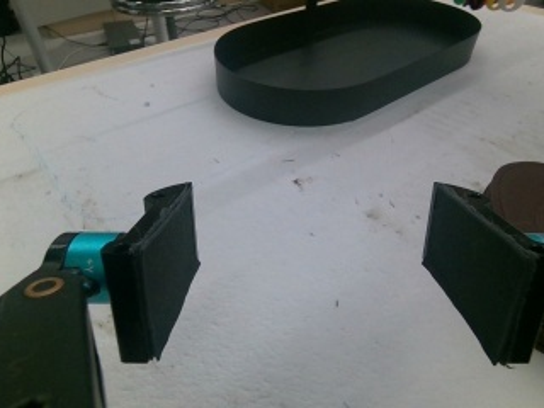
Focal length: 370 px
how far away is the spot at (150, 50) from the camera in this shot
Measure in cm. Depth: 39.4 cm.
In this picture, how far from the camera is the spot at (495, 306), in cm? About 7.7 cm from the camera.
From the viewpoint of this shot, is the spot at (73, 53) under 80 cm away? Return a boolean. false
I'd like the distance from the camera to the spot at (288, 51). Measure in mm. Depth: 384 mm.
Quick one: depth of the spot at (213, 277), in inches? Its depth is about 7.1 in.
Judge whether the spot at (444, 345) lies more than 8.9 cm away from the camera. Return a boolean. true
